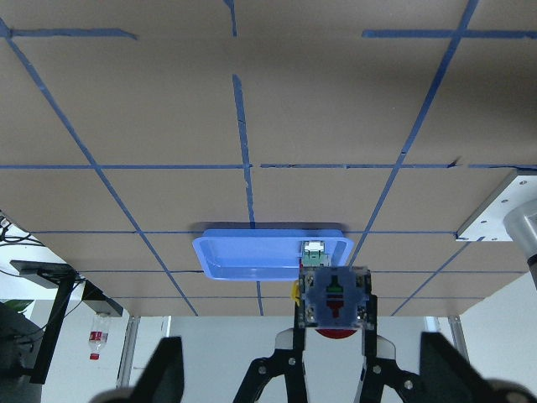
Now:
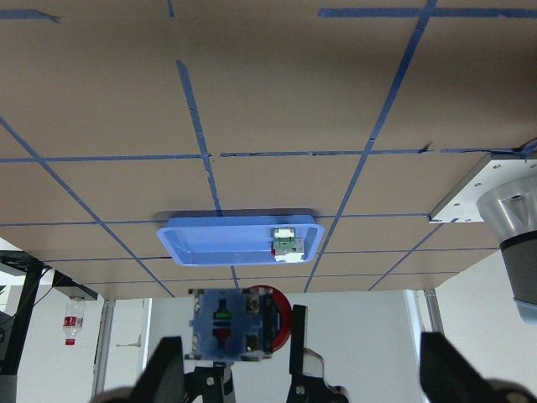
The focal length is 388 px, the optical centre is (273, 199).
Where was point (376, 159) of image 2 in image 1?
[406, 172]
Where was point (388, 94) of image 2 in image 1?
[421, 109]
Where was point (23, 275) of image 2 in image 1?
[55, 288]
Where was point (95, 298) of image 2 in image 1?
[120, 314]
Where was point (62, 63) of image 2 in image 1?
[133, 76]
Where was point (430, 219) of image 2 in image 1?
[457, 237]
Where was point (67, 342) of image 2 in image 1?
[92, 357]
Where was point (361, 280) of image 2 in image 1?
[384, 303]
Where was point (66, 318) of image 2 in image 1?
[92, 333]
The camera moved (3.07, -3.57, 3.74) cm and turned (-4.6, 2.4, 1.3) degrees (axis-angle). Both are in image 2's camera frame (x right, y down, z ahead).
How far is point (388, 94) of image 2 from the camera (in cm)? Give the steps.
Same point in image 1: (421, 109)
Lens distortion: small
Without the rotation = (421, 109) rotated by (4.6, -2.4, -1.3) degrees = (403, 74)
Shift in y = 74 - 94 = -20 px
Pixels from centre = 74 - 199 = -125 px
Depth = (focal length × move down - pixels from centre × move ahead) / shift = (388 × (-3.57) - (-125) × 3.74) / (-20) = (-1385.16 - (-467.5)) / (-20) = -917.66 / (-20) = 45.9 cm
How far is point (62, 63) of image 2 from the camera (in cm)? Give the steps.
Same point in image 1: (133, 76)
Lens distortion: small
Without the rotation = (133, 76) rotated by (4.6, -2.4, -1.3) degrees = (107, 42)
Shift in x = 107 - 62 = 45 px
Pixels from centre = 107 - 273 = -166 px
Depth = (focal length × move right - pixels from centre × move ahead) / shift = (388 × 3.07 - (-166) × 3.74) / 45 = (1191.16 - (-620.84)) / 45 = 1812 / 45 = 40.3 cm
